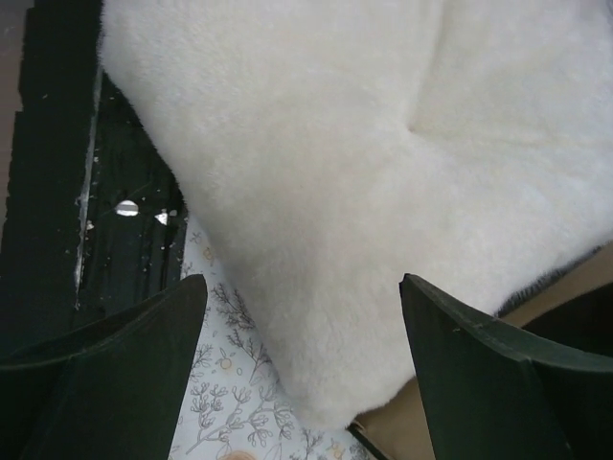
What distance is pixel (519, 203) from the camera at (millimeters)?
Around 270 mm.

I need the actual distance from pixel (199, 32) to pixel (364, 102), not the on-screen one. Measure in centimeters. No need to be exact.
Around 11 cm.

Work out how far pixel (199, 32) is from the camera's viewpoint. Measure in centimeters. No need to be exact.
Looks like 21 cm.

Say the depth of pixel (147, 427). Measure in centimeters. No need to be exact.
Roughly 10 cm from the viewpoint.

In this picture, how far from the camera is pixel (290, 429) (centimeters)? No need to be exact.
Close to 33 cm.

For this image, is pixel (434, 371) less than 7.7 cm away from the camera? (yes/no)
No

